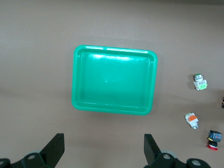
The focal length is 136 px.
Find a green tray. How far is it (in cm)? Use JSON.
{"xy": [112, 80], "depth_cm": 57.2}
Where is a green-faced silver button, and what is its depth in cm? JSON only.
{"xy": [200, 83], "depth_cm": 54.1}
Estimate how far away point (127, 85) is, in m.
0.574
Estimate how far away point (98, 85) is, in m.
0.576
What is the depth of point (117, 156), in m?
0.616
